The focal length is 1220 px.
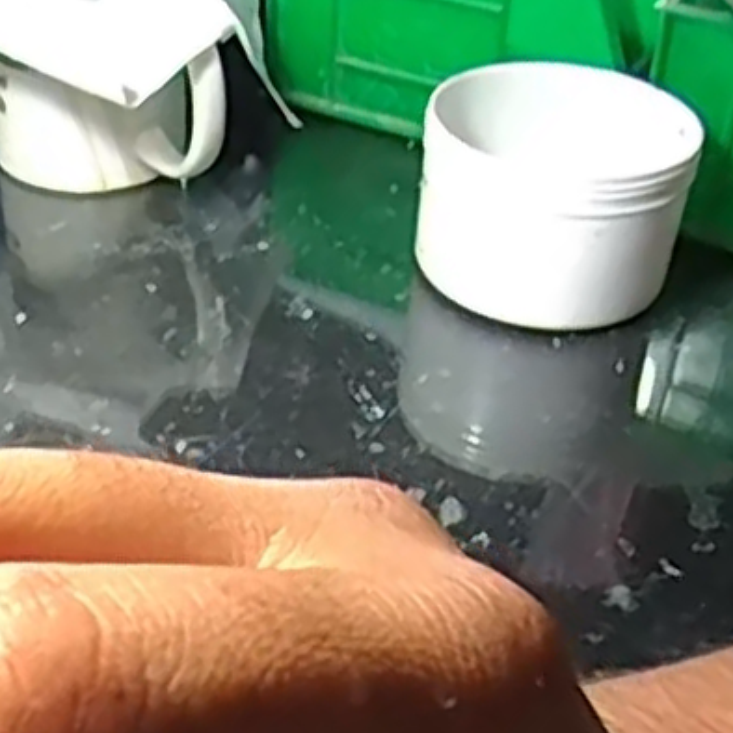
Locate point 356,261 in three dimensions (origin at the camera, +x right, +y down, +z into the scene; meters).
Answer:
(-0.004, -0.039, 0.451)

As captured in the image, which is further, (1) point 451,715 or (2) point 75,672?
(1) point 451,715

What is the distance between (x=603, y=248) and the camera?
39.9cm

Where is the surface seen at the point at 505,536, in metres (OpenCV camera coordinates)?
(0.038, 0.047, 0.342)

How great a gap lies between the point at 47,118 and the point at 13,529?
0.391 m

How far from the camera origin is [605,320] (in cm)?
41.7

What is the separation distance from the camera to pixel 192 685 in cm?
8.6

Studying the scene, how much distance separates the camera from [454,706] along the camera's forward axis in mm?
102

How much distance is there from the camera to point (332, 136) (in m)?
0.544

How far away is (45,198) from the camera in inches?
19.05

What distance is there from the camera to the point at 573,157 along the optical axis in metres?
0.432

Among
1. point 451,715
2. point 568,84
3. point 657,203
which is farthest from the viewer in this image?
point 568,84

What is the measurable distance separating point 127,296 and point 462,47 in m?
0.181

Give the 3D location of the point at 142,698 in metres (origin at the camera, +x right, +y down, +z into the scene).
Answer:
(-0.015, 0.023, 0.083)

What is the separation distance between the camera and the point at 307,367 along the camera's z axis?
15.53 inches

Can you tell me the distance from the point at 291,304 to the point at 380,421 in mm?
71

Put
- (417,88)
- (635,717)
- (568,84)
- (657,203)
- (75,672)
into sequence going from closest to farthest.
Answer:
(75,672), (635,717), (657,203), (568,84), (417,88)

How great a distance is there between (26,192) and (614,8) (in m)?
0.278

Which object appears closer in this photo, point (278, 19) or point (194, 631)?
point (194, 631)

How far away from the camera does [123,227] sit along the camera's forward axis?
0.487 m

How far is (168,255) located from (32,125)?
0.272 ft

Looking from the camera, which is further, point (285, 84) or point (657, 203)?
point (285, 84)

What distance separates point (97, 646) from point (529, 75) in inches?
15.34
